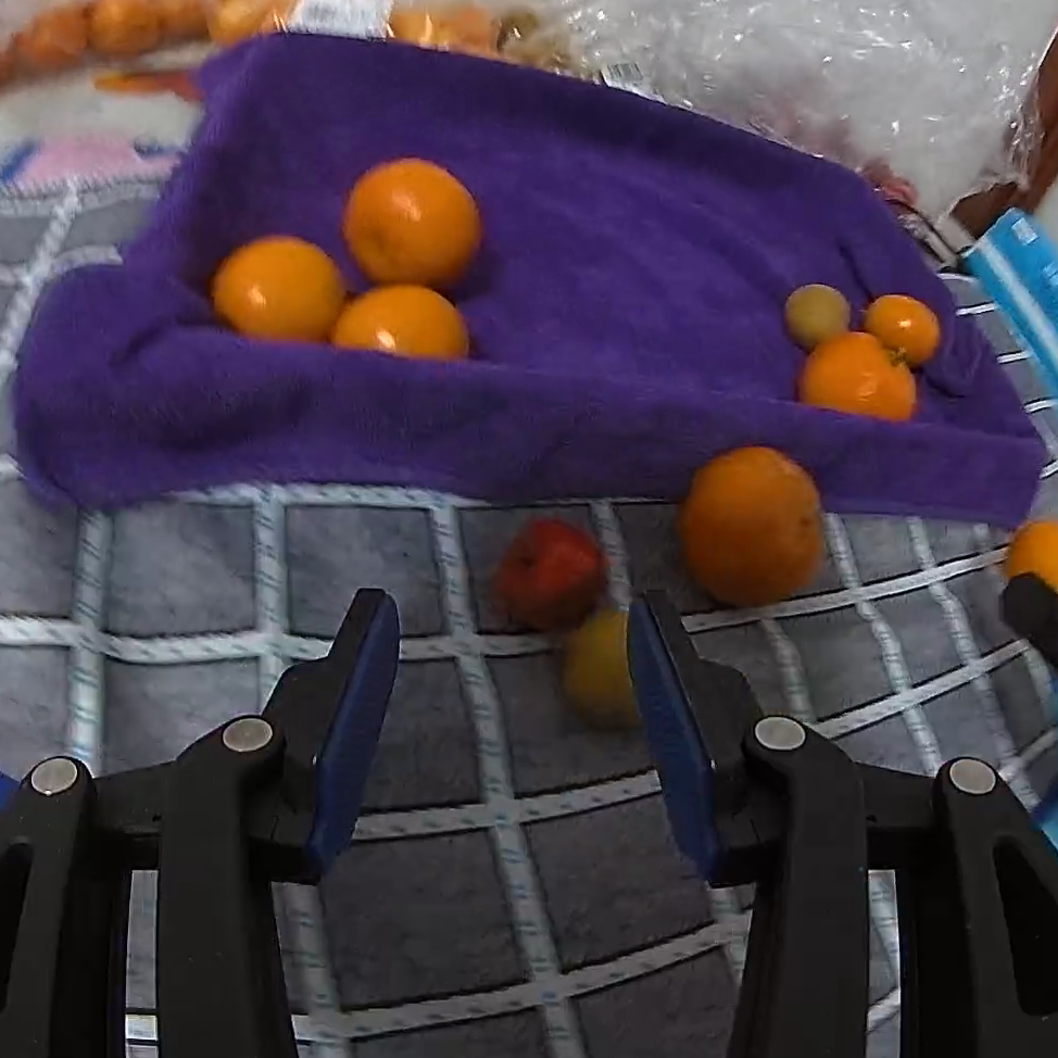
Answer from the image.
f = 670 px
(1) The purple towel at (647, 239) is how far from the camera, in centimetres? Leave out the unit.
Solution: 26.3
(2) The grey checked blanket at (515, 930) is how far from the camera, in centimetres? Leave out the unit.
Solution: 10.0
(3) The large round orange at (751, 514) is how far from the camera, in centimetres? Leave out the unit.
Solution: 15.1
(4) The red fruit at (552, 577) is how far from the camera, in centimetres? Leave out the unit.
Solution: 13.7
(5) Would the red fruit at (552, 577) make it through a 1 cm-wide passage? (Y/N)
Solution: N
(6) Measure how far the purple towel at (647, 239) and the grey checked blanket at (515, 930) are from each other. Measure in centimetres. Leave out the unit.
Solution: 24.5
